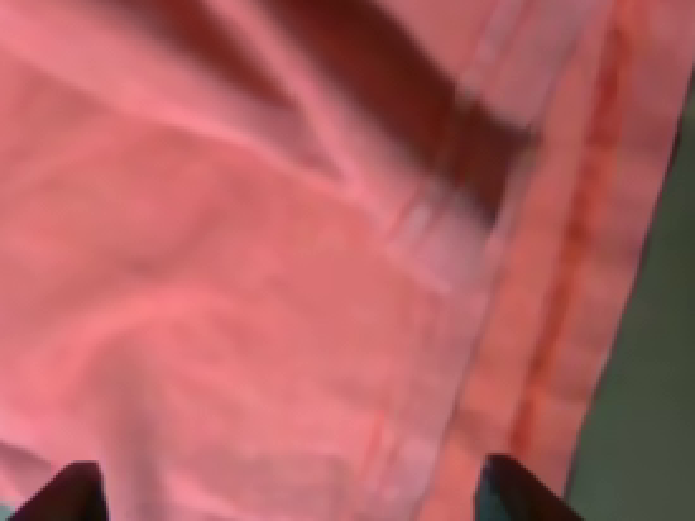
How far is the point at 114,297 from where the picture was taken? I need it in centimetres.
Roughly 24.5 centimetres.
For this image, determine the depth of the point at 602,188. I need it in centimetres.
The depth is 19.5 centimetres.
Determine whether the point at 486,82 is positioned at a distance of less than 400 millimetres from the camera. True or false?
True.
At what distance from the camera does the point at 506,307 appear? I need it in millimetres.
218 millimetres.
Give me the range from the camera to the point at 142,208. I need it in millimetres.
Its depth is about 226 millimetres.
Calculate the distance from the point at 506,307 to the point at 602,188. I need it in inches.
It's about 1.6 inches.
